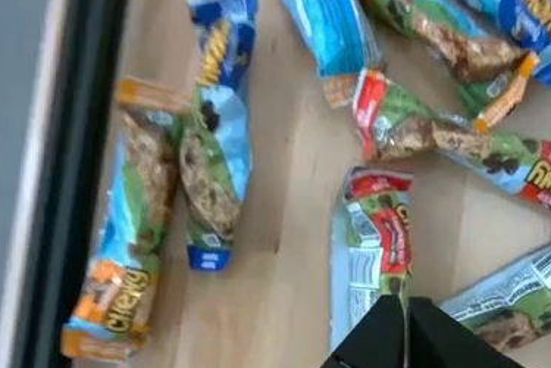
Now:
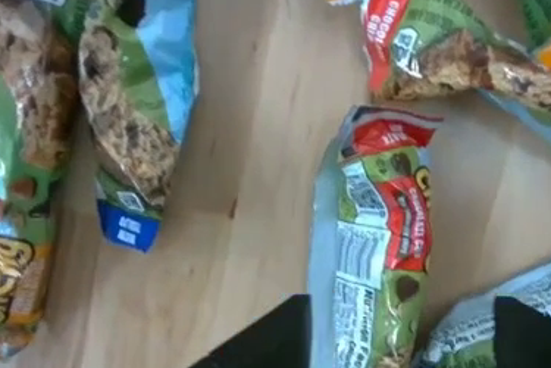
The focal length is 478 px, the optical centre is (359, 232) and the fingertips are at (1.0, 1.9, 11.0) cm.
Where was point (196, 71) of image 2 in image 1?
[250, 155]
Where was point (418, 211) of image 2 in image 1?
[399, 231]
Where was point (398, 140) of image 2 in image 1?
[383, 187]
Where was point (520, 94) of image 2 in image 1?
[456, 149]
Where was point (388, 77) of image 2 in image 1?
[373, 147]
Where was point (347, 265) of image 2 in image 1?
[356, 277]
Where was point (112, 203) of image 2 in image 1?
[197, 246]
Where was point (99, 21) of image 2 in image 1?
[193, 130]
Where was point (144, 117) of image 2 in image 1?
[219, 186]
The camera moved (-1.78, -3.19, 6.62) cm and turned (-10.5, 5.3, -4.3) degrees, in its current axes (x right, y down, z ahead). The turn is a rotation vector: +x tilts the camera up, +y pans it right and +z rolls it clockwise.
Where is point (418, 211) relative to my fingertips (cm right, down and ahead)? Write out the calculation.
Match in image 1: (399, 231)
Lens distortion: small
Corrected for the turn = (399, 231) rotated by (10.5, -5.3, 4.3) degrees = (358, 144)
Disparity in y = 144 - 211 = -67 px
Pixels from centre = 144 - 232 = -88 px
Depth = (focal length * move down - pixels from centre * move ahead) / disparity = (478 * (-3.19) - (-88) * 6.62) / (-67) = (-1524.82 - (-582.56)) / (-67) = -942.26 / (-67) = 14.1 cm
Right of the camera = (x - centre x) * depth / focal length = (418 - 359) * 14.1 / 478 = 1.7 cm
Down from the camera = (y - centre y) * depth / focal length = (211 - 232) * 14.1 / 478 = -0.6 cm
Offset = (right, down, depth) - fingertips = (1.7, -0.6, 14.1) - (1.0, 1.9, 11.0) = (0.7, -2.5, 3.1) cm
Between the fingers? no
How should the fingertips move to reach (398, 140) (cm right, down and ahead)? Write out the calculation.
Match in image 1: (383, 187)
Lens distortion: small
Corrected for the turn = (383, 187) rotated by (10.5, -5.3, 4.3) degrees = (346, 96)
Disparity in x = 346 - 398 = -52 px
Pixels from centre = 346 - 359 = -13 px
Depth = (focal length * move right - pixels from centre * move ahead) / disparity = (478 * (-1.78) - (-13) * 6.62) / (-52) = (-850.84 - (-86.06)) / (-52) = -764.78 / (-52) = 14.7 cm
Right of the camera = (x - centre x) * depth / focal length = (398 - 359) * 14.7 / 478 = 1.2 cm
Down from the camera = (y - centre y) * depth / focal length = (140 - 232) * 14.7 / 478 = -2.8 cm
Offset = (right, down, depth) - fingertips = (1.2, -2.8, 14.7) - (1.0, 1.9, 11.0) = (0.2, -4.7, 3.7) cm
Between the fingers? no
